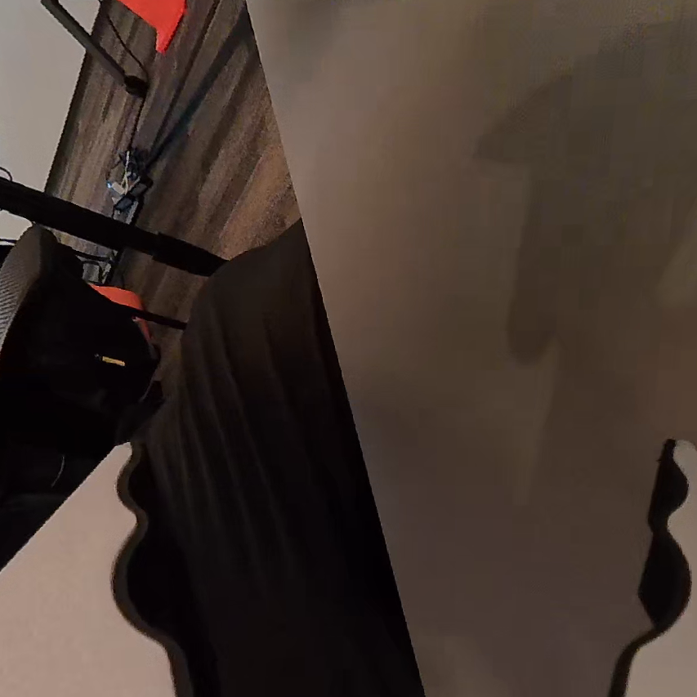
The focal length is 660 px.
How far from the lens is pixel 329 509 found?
29.5 cm

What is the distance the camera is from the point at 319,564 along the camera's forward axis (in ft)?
0.931

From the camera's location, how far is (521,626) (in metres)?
0.173

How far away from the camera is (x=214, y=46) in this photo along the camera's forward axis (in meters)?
3.070

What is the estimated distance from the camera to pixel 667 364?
0.532ft

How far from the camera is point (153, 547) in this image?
38.2cm

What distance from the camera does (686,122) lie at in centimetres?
18.2
